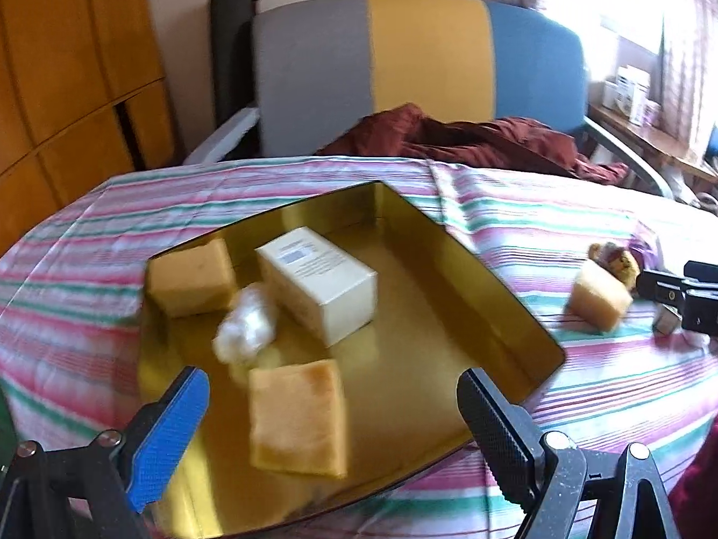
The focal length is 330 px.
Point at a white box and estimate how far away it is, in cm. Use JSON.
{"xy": [326, 288], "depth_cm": 24.6}
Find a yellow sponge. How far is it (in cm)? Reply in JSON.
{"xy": [296, 402], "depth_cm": 19.6}
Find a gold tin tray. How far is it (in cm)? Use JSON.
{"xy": [446, 317], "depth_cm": 27.9}
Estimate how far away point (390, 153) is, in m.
0.598
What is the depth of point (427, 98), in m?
0.871
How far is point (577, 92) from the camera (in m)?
0.750
